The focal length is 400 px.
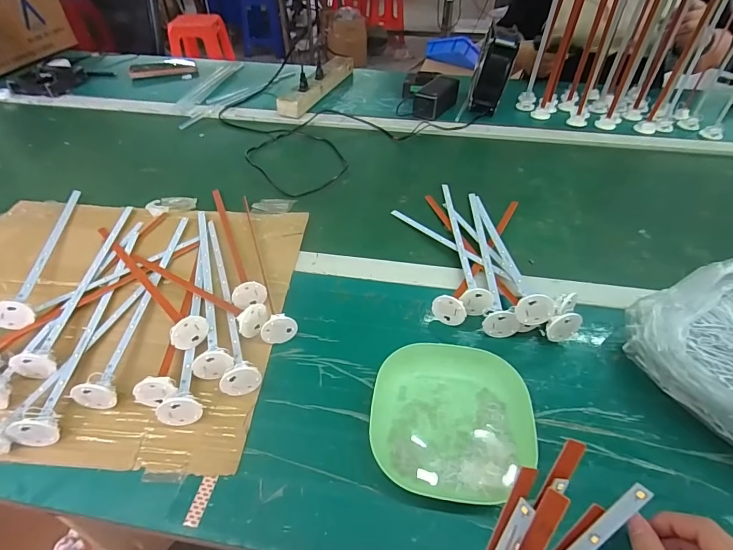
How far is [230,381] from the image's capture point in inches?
15.01

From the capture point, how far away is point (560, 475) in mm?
199

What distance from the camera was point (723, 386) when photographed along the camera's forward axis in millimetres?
343

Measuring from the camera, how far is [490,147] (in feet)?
2.50

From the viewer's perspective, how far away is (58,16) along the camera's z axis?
116.9cm

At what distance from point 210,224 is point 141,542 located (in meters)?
0.52

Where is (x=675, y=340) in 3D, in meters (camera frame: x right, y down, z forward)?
(0.281, 0.059, 0.362)

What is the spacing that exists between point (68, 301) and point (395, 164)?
0.54 meters

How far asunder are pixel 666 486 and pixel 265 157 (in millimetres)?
718

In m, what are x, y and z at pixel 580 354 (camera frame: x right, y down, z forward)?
(0.233, 0.086, 0.434)

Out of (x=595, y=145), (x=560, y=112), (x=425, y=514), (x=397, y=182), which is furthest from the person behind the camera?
(x=560, y=112)

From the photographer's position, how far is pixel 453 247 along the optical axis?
1.822 ft

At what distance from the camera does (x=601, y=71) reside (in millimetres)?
885

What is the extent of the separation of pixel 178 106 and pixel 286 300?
2.183 ft

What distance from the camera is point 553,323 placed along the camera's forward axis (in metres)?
0.42

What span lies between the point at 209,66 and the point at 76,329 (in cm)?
91.2

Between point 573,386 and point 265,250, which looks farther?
point 265,250

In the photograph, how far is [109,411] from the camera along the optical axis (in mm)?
388

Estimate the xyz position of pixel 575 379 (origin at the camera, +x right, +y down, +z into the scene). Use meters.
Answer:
(0.216, 0.108, 0.412)

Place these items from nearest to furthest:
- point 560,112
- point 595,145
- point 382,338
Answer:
point 382,338 → point 595,145 → point 560,112

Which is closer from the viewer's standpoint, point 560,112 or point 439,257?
point 439,257

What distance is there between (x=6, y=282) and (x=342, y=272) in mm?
433
